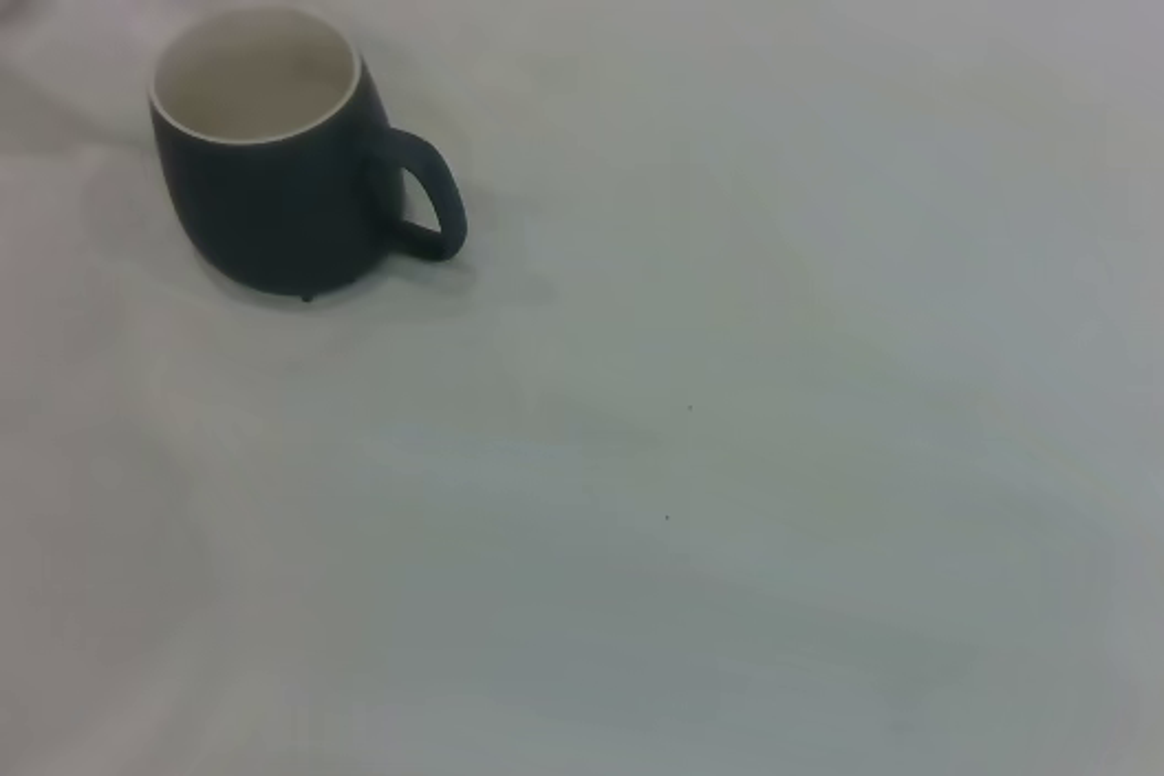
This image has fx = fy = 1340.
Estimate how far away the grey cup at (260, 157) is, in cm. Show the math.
True size ~ 9.2 cm
Edges: (165, 185), (386, 121)
Apparent size = sqrt((386 - 165)**2 + (185 - 121)**2) = 230 px
Depth = focal length * true size / apparent size = 1340 * 9.2 / 230 = 53.6 cm
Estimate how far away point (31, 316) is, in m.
0.572
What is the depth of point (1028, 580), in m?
0.521
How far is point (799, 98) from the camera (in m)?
0.647
